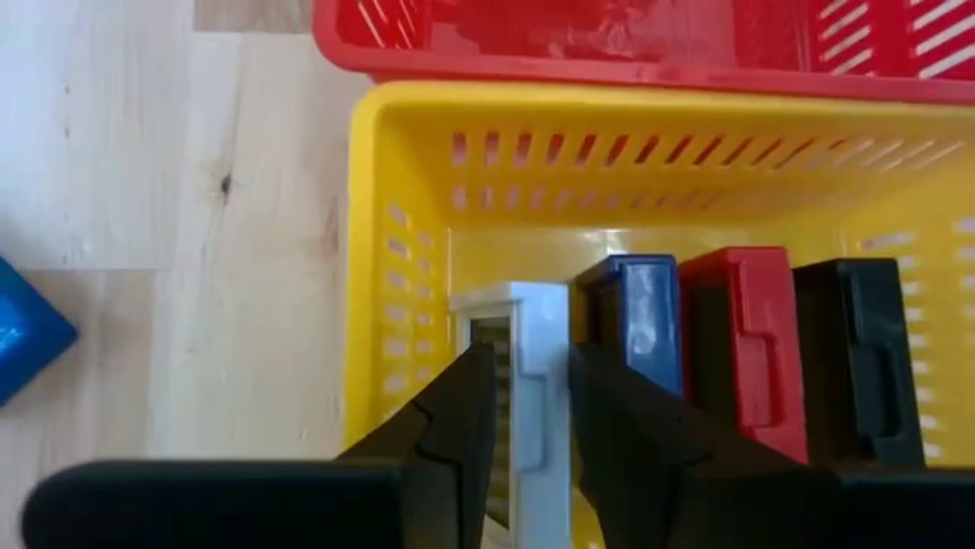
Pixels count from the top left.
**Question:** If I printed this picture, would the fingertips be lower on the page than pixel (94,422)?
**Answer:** no

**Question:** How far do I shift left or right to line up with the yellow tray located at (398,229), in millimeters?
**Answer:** left 30 millimeters

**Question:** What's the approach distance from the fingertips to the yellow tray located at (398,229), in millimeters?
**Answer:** 6 millimeters

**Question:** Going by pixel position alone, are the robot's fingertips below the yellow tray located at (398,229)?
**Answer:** yes

